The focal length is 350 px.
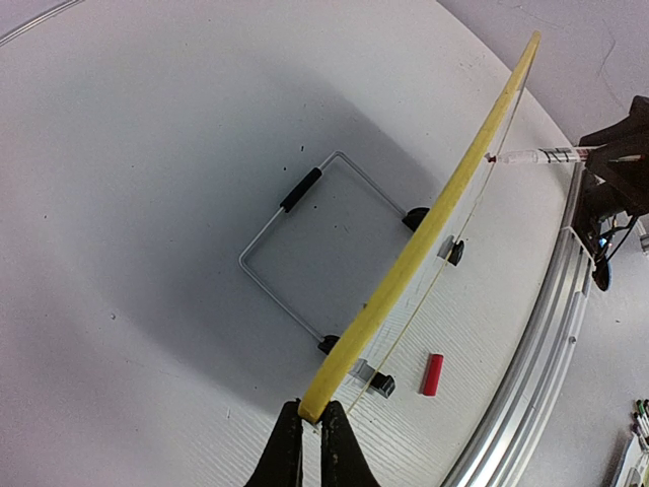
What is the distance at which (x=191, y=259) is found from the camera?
267 millimetres

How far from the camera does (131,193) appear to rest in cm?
26.6

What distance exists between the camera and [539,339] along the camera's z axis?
0.355 meters

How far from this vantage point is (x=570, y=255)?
43.2 cm

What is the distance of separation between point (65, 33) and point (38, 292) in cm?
30.8

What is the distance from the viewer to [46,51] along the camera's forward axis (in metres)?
0.274

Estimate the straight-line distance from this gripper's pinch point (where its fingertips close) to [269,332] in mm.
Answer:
182

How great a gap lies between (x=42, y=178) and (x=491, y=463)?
0.526 meters

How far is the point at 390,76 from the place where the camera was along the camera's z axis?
0.424 meters

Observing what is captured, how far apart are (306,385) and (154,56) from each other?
1.202ft

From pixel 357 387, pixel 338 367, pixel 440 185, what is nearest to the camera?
pixel 338 367

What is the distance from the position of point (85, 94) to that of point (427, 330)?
0.418m

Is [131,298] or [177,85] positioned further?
[177,85]

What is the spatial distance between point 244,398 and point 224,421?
0.025 metres

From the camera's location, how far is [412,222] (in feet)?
1.121

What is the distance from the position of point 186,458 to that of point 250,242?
0.185 meters

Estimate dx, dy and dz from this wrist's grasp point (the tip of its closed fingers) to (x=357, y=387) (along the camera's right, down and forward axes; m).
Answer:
(0.035, 0.076, 0.181)

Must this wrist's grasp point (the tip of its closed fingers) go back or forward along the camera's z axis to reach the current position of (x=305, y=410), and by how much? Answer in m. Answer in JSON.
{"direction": "back", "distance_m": 0.021}

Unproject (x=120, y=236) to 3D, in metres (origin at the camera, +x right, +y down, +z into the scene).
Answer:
(-0.160, 0.000, 0.252)

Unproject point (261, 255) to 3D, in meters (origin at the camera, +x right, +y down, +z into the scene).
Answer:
(-0.046, 0.015, 0.288)

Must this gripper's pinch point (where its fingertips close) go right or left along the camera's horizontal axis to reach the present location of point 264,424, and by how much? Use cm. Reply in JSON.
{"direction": "left", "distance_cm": 4.1}

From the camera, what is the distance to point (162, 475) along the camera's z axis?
203 millimetres

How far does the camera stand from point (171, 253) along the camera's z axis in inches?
10.36

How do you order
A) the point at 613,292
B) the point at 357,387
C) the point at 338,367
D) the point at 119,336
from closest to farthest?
the point at 338,367 → the point at 119,336 → the point at 357,387 → the point at 613,292

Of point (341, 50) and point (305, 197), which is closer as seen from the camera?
point (305, 197)

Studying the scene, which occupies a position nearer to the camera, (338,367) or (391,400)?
(338,367)

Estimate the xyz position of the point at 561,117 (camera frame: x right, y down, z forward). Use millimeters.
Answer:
(532, -259, 586)
